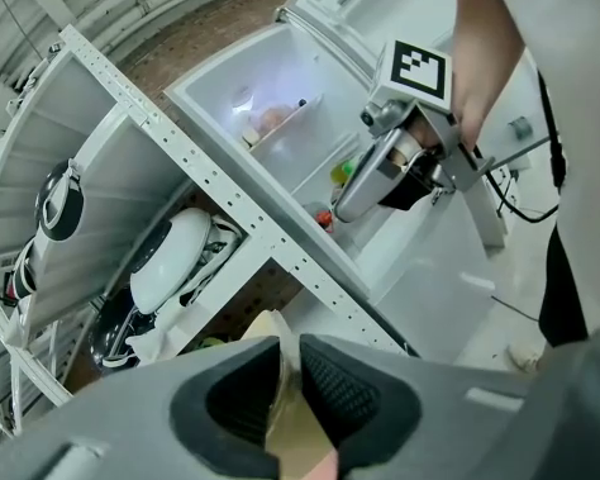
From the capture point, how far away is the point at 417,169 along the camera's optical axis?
0.19m

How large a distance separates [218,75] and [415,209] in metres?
0.78

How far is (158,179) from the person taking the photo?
61.0 centimetres

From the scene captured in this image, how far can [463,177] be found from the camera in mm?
169

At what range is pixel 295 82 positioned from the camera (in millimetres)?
649

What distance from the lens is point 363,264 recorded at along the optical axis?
24.65 inches

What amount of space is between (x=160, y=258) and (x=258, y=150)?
0.49m

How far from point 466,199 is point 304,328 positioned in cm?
81.8

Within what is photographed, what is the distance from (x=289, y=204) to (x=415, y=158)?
34.5 cm

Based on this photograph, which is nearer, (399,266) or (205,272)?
(205,272)

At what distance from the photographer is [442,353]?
1.940ft

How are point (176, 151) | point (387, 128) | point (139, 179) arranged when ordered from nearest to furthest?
1. point (387, 128)
2. point (176, 151)
3. point (139, 179)

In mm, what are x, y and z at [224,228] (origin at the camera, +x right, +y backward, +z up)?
(-243, -590, 38)

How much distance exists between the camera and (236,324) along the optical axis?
102.5 cm

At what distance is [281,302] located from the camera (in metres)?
1.08

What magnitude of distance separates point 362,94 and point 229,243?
2.093 ft

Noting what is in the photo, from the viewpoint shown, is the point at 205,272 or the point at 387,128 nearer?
the point at 387,128

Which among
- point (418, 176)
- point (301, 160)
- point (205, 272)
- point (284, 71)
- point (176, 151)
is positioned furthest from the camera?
point (301, 160)

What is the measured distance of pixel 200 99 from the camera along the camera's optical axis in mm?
461

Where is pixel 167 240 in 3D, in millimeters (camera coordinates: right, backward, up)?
(-338, -429, 2)

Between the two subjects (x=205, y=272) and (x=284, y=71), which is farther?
(x=284, y=71)

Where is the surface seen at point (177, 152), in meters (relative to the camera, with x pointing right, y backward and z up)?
(-0.228, -0.304, 0.167)

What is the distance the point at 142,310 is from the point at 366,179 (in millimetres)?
551
